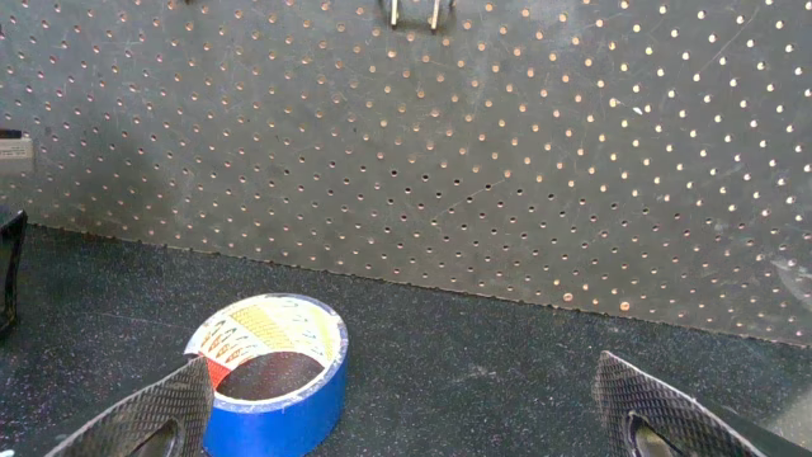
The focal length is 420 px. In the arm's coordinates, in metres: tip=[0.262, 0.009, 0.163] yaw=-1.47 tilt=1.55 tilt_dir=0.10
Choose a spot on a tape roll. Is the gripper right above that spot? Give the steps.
Tape roll: pixel (272, 342)
Where the gripper would land: below the image
Offset right in the image ≈ -0.077 m
Offset up in the image ≈ 0.139 m
Image right, in the arm's axes = (cos(yaw), sin(yaw)) = (cos(-1.47), sin(-1.47)) = (0.101, -0.995)
Image up, in the arm's axes = (-sin(yaw), cos(yaw)) = (0.995, 0.101)
Move = offset right × image right + offset up × image up = -0.077 × (0.101, -0.995) + 0.139 × (0.995, 0.101) = (0.131, 0.091) m
Goal = tip + move = (0.262, 0.009) + (0.131, 0.091) = (0.393, 0.100) m
Length of the move = √(0.131² + 0.091²) = 0.160 m
Lined up (within 0.02 m)? 0.160 ≥ 0.02, so no
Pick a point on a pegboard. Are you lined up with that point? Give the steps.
Pegboard: pixel (546, 154)
Where the gripper would land: below the image
Offset right in the image ≈ 0.108 m
Offset up in the image ≈ 0.239 m
Image right, in the arm's axes = (cos(yaw), sin(yaw)) = (cos(-1.47), sin(-1.47)) = (0.101, -0.995)
Image up, in the arm's axes = (-sin(yaw), cos(yaw)) = (0.995, 0.101)
Move = offset right × image right + offset up × image up = 0.108 × (0.101, -0.995) + 0.239 × (0.995, 0.101) = (0.249, -0.083) m
Goal = tip + move = (0.262, 0.009) + (0.249, -0.083) = (0.511, -0.074) m
Length of the move = √(0.249² + (-0.083)²) = 0.262 m
Lined up (within 0.02 m)? 0.262 ≥ 0.02, so no
